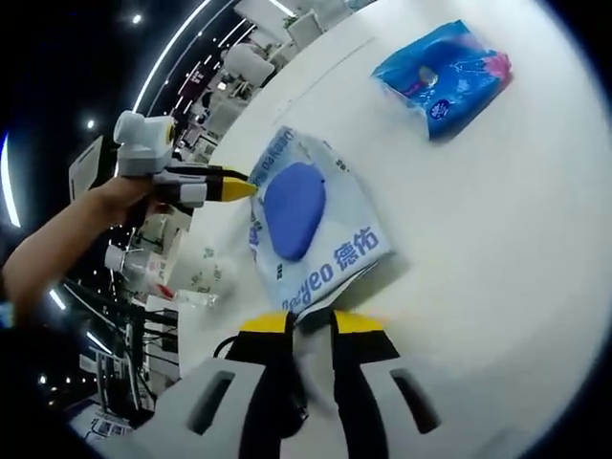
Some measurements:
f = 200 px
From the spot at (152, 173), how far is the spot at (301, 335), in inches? 8.5 in
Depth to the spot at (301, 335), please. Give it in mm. 135 mm
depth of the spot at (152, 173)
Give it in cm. 16.5 cm
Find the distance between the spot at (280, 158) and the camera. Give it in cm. 23.6 cm
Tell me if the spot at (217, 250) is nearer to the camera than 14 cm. No
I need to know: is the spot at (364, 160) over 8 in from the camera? No
